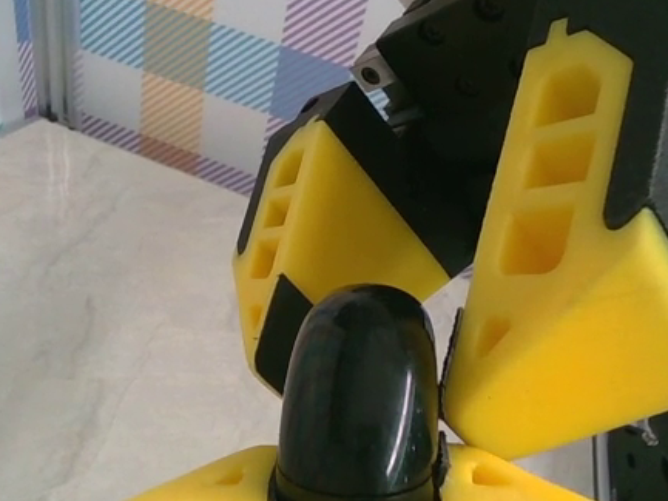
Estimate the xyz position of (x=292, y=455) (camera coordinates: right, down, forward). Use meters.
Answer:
(-0.005, 0.024, 0.071)

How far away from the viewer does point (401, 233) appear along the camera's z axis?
155 mm

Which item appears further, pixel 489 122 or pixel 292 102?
pixel 292 102

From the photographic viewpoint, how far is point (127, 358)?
49.5cm

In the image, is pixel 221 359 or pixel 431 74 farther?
pixel 221 359

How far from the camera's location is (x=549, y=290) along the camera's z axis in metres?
0.079

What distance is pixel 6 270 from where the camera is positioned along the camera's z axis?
546 mm

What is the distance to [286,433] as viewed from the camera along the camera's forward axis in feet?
0.241

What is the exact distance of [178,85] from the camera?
2.542ft

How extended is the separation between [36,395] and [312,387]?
0.443 meters

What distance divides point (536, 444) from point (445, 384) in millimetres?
16

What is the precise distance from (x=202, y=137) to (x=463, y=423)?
2.497 ft

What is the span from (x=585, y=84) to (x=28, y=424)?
44.8 centimetres

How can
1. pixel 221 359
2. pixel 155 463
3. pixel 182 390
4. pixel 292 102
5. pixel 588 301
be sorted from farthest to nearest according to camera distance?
pixel 292 102
pixel 221 359
pixel 182 390
pixel 155 463
pixel 588 301

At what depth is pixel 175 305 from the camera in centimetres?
55.5

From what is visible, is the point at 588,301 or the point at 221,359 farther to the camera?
the point at 221,359

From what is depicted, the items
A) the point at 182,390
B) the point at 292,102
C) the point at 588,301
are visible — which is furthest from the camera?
the point at 292,102

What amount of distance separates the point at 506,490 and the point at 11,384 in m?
0.465

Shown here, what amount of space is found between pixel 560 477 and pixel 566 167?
0.473 metres

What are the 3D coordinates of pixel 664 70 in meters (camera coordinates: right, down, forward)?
(0.043, -0.023, 0.077)

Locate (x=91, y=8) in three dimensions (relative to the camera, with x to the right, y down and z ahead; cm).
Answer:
(-30.0, -30.0, 75.9)

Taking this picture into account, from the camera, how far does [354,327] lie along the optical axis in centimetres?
7.5

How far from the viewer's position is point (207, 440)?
1.474 feet
